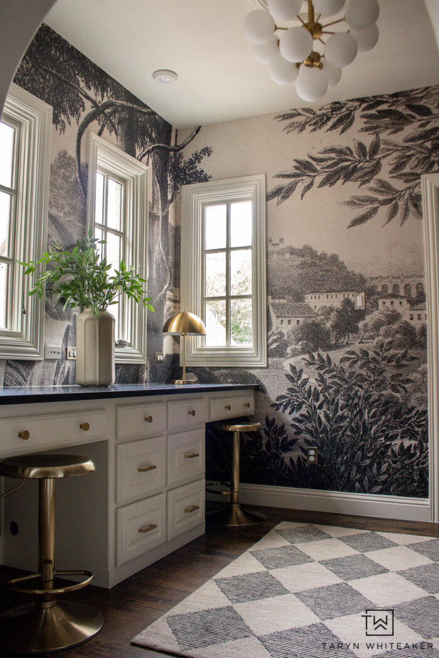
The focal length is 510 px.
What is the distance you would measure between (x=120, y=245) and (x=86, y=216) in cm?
50

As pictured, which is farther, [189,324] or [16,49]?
[189,324]

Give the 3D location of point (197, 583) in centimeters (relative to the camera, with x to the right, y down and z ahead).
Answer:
(-9, 108, 217)

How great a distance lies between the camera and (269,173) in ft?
12.3

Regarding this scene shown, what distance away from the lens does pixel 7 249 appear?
8.30ft

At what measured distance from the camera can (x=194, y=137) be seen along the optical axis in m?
4.02

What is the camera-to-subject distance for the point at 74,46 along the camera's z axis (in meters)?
2.92

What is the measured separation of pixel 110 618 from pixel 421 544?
1693 millimetres

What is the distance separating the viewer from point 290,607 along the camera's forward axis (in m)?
1.93

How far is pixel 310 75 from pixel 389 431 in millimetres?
2144

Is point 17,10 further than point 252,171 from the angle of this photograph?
No

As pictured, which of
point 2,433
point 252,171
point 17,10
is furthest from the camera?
point 252,171

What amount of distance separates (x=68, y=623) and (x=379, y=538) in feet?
5.74

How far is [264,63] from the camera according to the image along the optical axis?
313 centimetres

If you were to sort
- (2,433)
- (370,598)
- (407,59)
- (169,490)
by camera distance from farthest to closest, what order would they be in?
(407,59), (169,490), (370,598), (2,433)

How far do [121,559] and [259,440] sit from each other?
1644mm

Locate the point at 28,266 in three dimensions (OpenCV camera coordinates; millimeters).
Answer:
(-927, -303, 2488)

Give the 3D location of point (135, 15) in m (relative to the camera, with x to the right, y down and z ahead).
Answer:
(-0.44, -1.65, 2.71)

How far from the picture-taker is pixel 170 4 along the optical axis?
8.59 feet

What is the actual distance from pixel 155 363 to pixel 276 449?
41.3 inches

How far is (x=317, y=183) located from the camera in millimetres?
3598

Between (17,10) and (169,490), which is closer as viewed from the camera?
(17,10)

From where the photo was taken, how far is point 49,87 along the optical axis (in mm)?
2719
